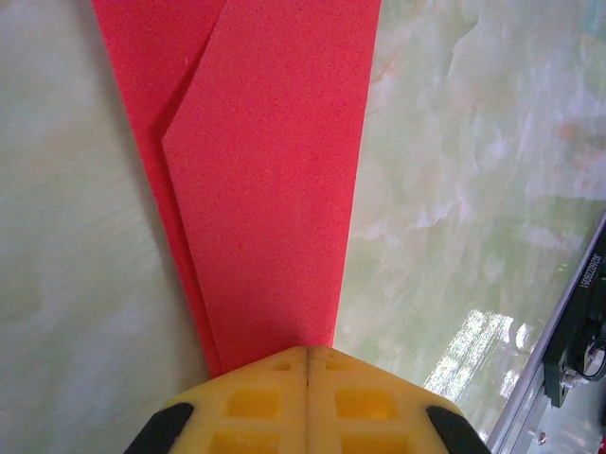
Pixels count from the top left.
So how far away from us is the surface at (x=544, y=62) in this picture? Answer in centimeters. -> 17.6 centimetres
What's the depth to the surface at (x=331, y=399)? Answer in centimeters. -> 6.6 centimetres
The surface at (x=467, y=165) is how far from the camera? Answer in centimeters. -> 14.0 centimetres
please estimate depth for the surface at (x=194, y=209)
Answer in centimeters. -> 6.6 centimetres
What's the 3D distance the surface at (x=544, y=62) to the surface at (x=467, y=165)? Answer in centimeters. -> 8.5 centimetres
